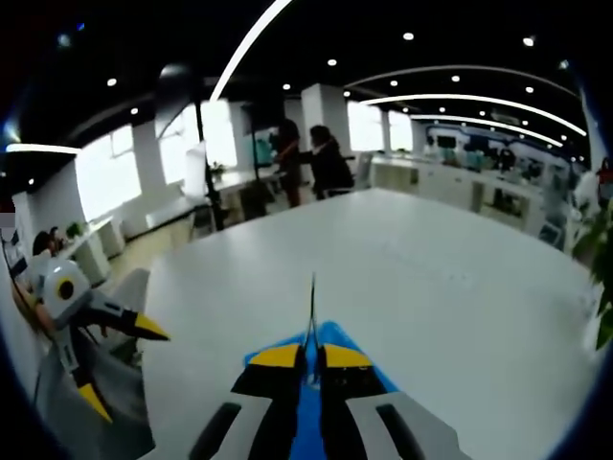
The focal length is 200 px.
Report the depth value at the spot at pixel (x=281, y=301). Answer in cm. Say it as you would aloud. Thirty-six centimetres.
Tell me the distance between the camera and the spot at pixel (x=406, y=323). Answer in cm. Say it as you would aloud. Twenty-eight centimetres.
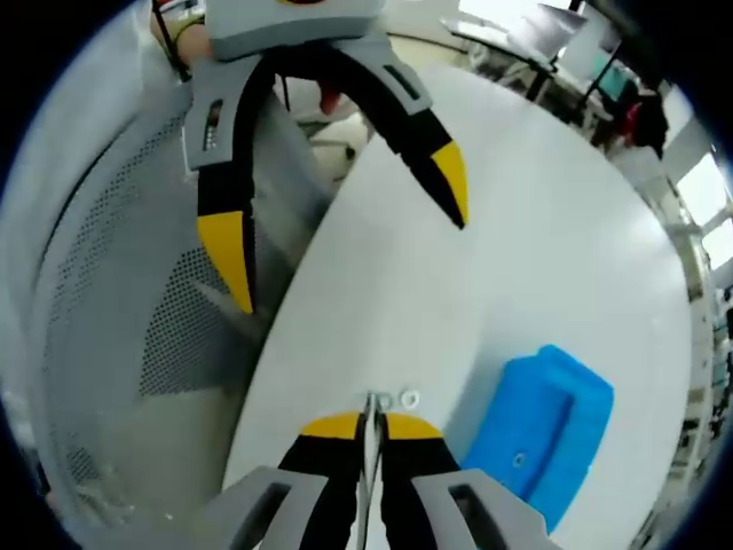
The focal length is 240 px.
Report the depth value at the blue container near (x=544, y=442). Answer in cm. Say it as you would aloud. Sixteen centimetres.
Tell me the distance between the camera and the spot at pixel (x=315, y=185). Answer in cm. Say it as you would aloud. Twenty centimetres.
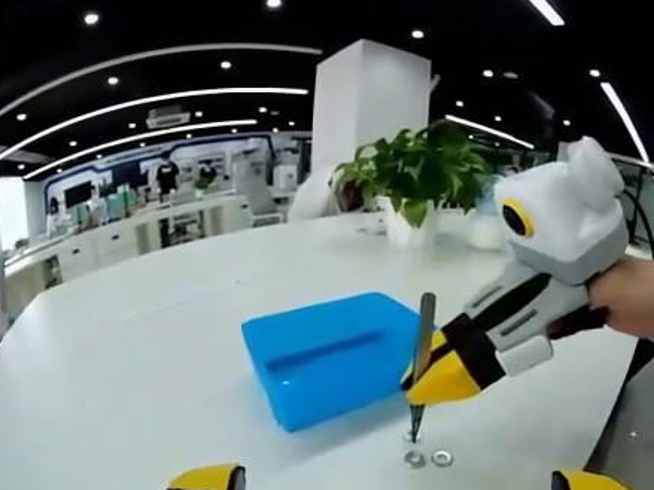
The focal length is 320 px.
Report the depth value at the spot at pixel (x=303, y=270). Answer in cm. Say it as you would aloud. Sixty-four centimetres.
Tell me the distance between the camera and the spot at pixel (x=310, y=88). Answer in cm. Say it as you would aloud. Four hundred forty-six centimetres.
